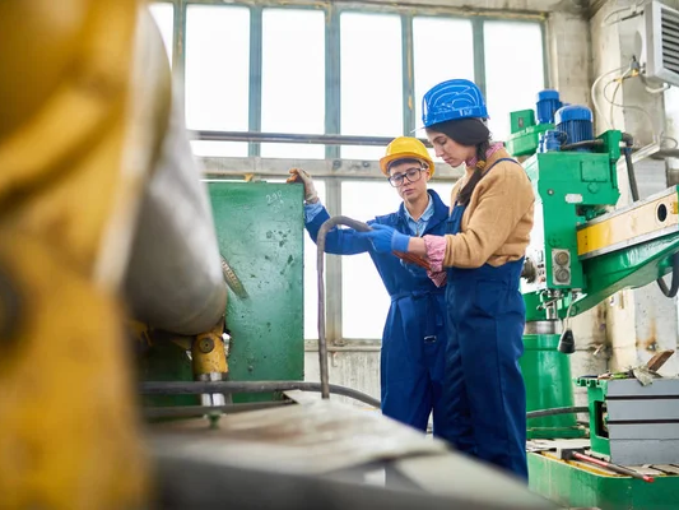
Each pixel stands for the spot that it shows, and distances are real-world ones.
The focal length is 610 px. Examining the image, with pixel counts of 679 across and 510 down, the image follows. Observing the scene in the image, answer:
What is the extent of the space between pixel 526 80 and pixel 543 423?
363cm

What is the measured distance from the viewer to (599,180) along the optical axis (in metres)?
2.98

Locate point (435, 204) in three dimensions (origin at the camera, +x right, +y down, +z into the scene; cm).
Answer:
(41, -21, 263)

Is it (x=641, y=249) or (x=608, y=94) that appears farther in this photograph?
(x=608, y=94)

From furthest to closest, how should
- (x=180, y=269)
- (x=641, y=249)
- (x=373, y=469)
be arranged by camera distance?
(x=641, y=249)
(x=180, y=269)
(x=373, y=469)

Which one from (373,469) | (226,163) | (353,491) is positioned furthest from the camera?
(226,163)

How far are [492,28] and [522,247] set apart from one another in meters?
4.32

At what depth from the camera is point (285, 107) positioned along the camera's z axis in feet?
17.8

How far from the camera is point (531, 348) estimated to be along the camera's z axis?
3155 mm

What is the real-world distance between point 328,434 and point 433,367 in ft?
5.86

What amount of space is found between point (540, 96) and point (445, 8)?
8.72 ft

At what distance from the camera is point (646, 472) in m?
2.35

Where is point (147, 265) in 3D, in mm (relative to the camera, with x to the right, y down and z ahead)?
(-252, 14, 799)

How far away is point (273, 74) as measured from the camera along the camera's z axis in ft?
17.8

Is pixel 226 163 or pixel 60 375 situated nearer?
pixel 60 375

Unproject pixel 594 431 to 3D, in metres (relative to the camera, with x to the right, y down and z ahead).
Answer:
(1.10, 0.77, 2.69)

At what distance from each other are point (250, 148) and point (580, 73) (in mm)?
3127

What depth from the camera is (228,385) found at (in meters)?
1.29

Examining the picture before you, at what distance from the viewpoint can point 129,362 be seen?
34 centimetres

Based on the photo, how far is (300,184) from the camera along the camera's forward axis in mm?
1761

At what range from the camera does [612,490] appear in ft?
7.53

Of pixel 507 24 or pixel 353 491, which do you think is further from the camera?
pixel 507 24

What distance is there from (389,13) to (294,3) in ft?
2.84
